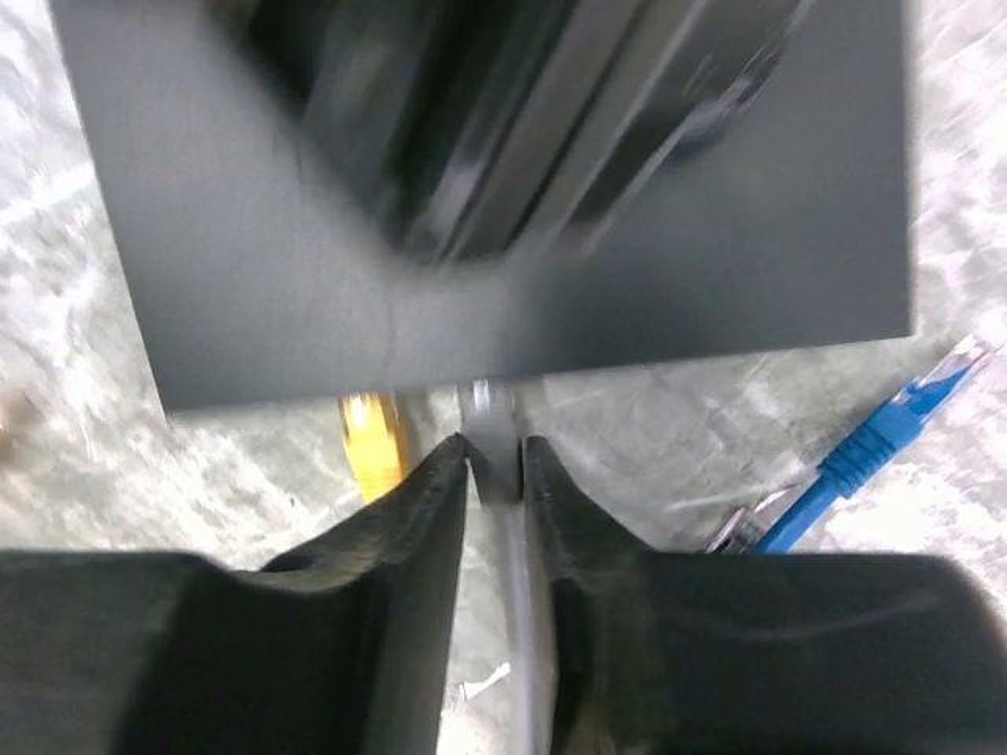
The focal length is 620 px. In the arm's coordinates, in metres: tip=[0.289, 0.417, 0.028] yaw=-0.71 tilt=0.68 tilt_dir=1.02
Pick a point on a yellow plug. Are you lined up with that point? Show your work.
Yellow plug: pixel (375, 444)
Where the gripper would land, going straight down: (494, 448)
Error right in the picture ≈ -0.026 m
Error up in the picture ≈ 0.003 m
Picture right, in the arm's axes = (cos(yaw), sin(yaw)) = (cos(-0.71), sin(-0.71)) = (0.758, -0.652)
Picture up, in the arm's axes = (-sin(yaw), cos(yaw)) = (0.652, 0.758)
Move = error right × picture right + error up × picture up = -0.026 × (0.758, -0.652) + 0.003 × (0.652, 0.758) = (-0.018, 0.019) m
Goal = tip + move = (0.289, 0.417) + (-0.018, 0.019) = (0.271, 0.436) m
Distance to move = √((-0.018)² + 0.019²) = 0.026 m
Lined up (within 0.02 m)? 0.026 ≥ 0.02, so no
